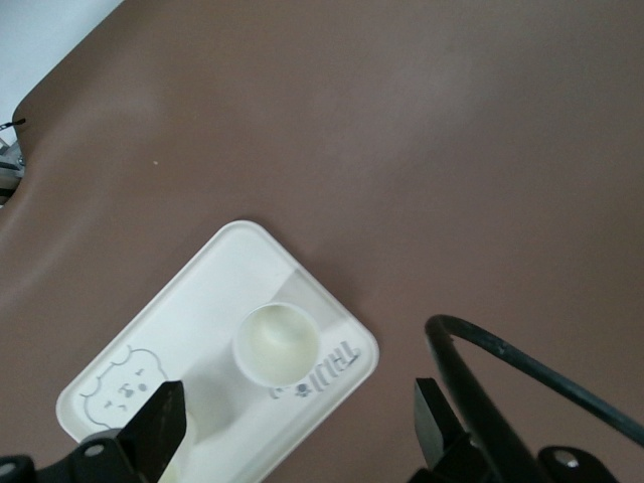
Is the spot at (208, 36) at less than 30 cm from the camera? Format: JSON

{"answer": false}

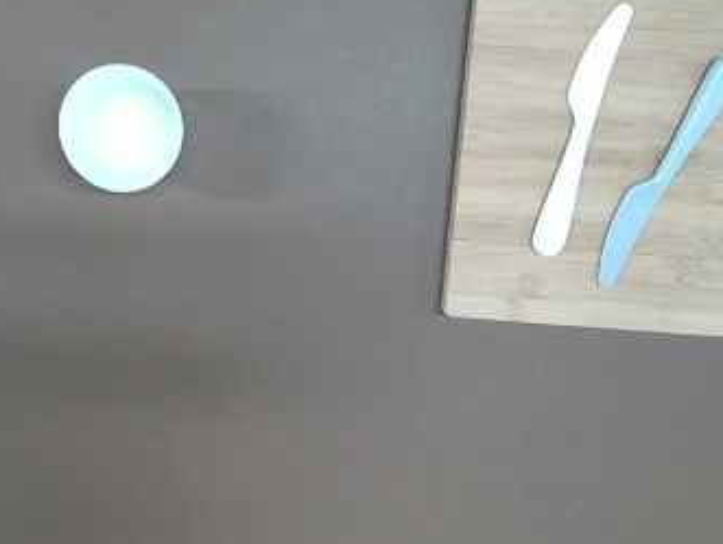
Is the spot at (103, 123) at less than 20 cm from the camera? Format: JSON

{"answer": false}

